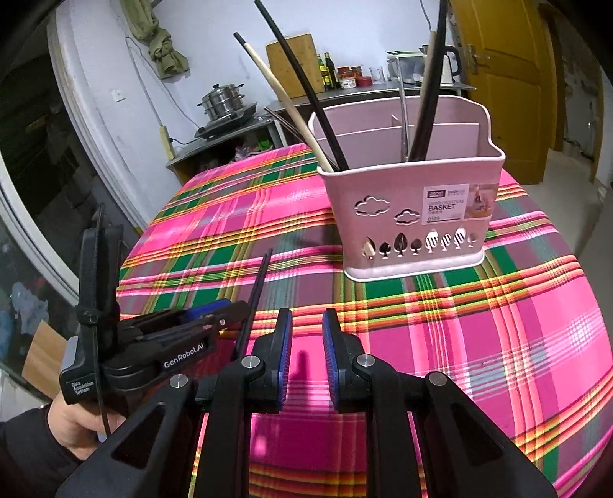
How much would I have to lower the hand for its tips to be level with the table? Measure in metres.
0.064
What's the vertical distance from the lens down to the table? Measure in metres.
0.177
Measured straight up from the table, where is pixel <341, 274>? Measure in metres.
0.000
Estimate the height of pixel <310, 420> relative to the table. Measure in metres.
0.000
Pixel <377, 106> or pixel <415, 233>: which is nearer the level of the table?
pixel <415, 233>
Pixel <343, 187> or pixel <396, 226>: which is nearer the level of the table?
pixel <396, 226>
